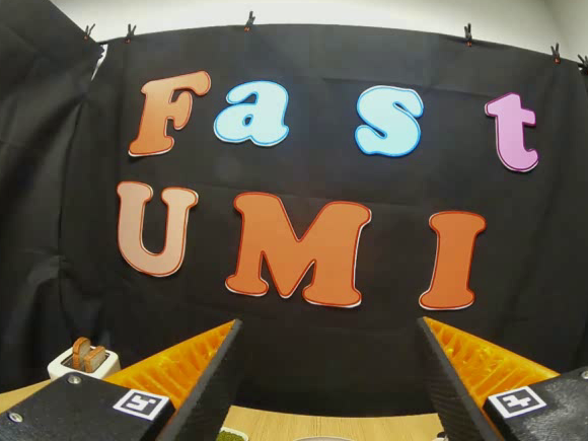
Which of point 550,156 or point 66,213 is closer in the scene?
point 550,156

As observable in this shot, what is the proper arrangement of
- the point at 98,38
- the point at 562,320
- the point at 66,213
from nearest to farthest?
1. the point at 562,320
2. the point at 66,213
3. the point at 98,38

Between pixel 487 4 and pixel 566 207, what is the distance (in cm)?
135.7

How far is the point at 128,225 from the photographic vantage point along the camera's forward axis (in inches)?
36.73

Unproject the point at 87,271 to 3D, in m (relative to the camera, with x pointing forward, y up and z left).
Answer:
(0.960, -0.214, 0.701)

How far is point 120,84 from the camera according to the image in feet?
3.301

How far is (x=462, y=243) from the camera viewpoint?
2.495 feet

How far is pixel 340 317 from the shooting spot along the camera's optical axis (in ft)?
2.645

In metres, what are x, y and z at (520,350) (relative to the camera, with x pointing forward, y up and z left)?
(0.714, -0.450, -0.617)

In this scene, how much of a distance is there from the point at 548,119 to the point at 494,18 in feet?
3.158

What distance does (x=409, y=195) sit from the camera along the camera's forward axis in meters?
0.790

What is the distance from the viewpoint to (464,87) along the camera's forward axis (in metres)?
0.780

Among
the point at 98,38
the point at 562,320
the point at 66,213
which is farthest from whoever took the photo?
the point at 98,38

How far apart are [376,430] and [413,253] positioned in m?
0.528

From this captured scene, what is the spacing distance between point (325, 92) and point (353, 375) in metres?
0.889

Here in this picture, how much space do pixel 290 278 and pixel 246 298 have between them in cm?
13.7

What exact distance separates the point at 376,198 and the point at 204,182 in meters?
0.467

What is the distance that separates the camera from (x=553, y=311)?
2.289 ft

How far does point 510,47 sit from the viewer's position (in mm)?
760

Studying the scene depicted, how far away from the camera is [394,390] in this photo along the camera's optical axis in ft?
2.527

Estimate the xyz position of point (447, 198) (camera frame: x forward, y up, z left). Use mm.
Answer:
(772, 59, -385)

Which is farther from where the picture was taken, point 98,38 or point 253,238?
point 98,38

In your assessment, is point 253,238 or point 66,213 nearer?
point 253,238
